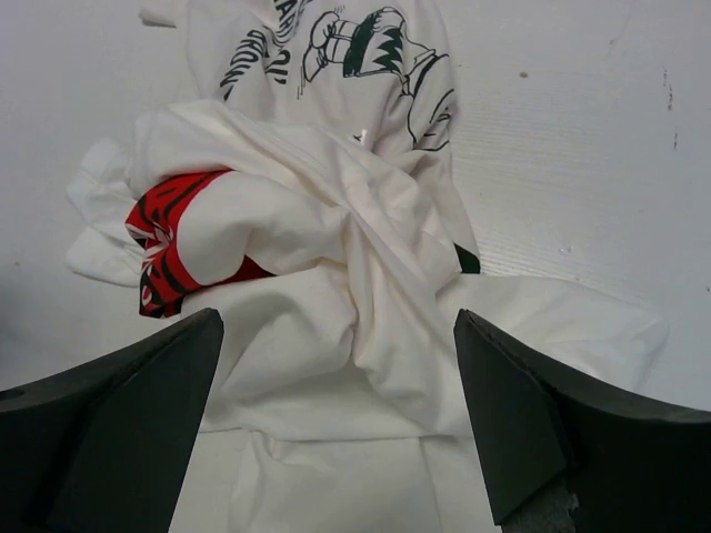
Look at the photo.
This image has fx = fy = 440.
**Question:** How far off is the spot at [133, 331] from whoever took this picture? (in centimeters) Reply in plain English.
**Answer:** The distance from the camera to the spot at [133, 331] comes out to 39.5 centimeters.

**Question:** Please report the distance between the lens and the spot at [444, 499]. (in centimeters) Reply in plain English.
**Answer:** The distance between the lens and the spot at [444, 499] is 29.9 centimeters.

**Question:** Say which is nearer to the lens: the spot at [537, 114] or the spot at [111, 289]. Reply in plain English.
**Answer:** When the spot at [537, 114] and the spot at [111, 289] are compared by distance to the camera, the closer is the spot at [537, 114].

